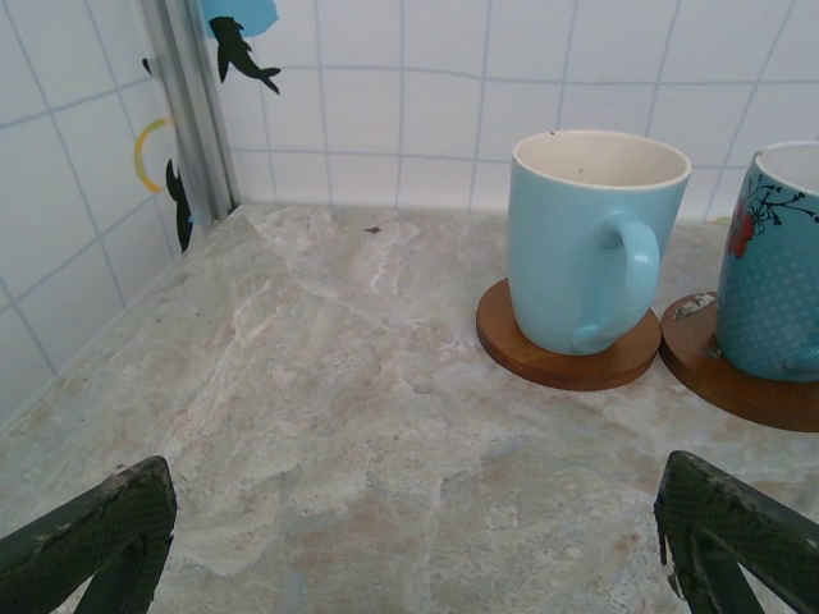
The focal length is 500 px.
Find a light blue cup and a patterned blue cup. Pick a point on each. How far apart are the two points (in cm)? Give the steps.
Light blue cup: pixel (595, 197), depth ≈ 21.1 cm
Patterned blue cup: pixel (769, 280), depth ≈ 22.9 cm
Difference in the image plane ≈ 9.4 cm
Depth difference = 22.9 - 21.1 = 1.8 cm
Total distance = sqrt(difference in the image plane^2 + depth difference^2) = sqrt(9.4^2 + 1.8^2) = 9.6 cm
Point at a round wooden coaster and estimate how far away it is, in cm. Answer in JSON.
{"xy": [607, 370], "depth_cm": 27.2}
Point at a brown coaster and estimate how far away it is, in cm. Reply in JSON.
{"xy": [774, 403], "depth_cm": 24.9}
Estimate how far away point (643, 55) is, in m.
0.41
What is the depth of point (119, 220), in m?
0.40
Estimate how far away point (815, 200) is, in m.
0.20
